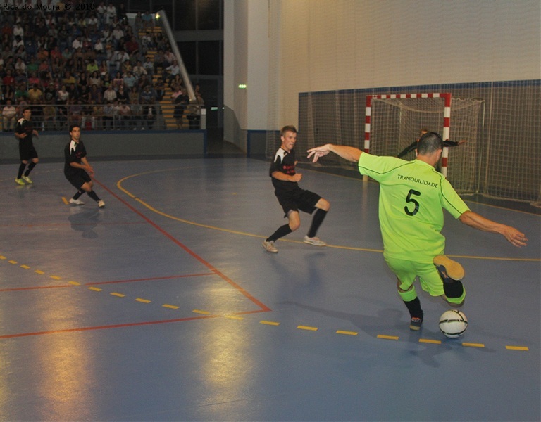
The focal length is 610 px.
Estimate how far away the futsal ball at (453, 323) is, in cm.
598.4
